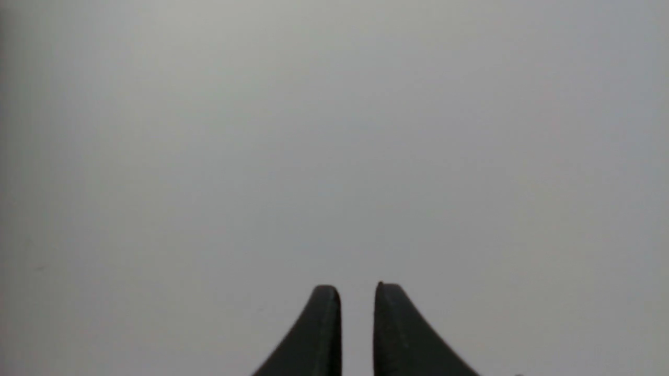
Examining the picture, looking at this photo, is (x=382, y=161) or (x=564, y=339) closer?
(x=564, y=339)

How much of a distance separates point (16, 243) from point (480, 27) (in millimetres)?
791

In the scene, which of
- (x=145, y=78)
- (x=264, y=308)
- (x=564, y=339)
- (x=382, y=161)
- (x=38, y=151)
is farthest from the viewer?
(x=38, y=151)

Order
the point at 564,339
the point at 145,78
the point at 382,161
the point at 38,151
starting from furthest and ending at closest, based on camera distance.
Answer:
the point at 38,151 → the point at 145,78 → the point at 382,161 → the point at 564,339

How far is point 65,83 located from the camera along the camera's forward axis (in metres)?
0.692

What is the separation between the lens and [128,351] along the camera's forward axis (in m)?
0.656

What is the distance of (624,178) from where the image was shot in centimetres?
35.1

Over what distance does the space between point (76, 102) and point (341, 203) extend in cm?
45.8

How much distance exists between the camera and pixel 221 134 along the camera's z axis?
549mm

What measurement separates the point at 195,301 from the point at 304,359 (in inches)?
21.30

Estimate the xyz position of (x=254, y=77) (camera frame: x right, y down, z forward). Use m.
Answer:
(-0.099, -0.131, 0.521)

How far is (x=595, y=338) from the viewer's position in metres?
0.363

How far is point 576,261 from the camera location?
0.368m

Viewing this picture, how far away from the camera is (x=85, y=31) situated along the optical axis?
2.171 feet

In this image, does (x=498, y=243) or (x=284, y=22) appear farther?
(x=284, y=22)

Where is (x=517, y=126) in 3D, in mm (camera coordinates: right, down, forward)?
(140, -57, 386)

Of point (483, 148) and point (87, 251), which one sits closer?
point (483, 148)

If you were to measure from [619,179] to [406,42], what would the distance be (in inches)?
8.26

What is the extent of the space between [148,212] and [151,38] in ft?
0.722

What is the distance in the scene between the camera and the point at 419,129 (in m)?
0.428

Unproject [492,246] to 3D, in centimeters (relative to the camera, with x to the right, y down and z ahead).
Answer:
(12.4, 4.2, 40.0)

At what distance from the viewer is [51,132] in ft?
2.354

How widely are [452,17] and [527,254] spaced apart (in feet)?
0.689
